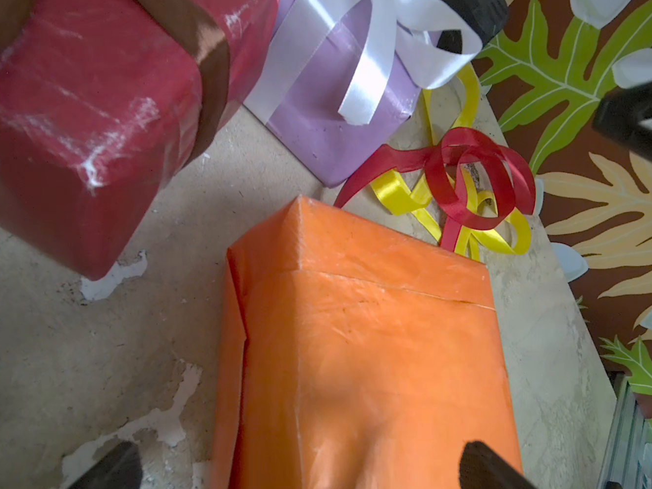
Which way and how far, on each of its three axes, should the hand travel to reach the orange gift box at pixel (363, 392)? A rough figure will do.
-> right by 2 centimetres, up by 0 centimetres, forward by 2 centimetres
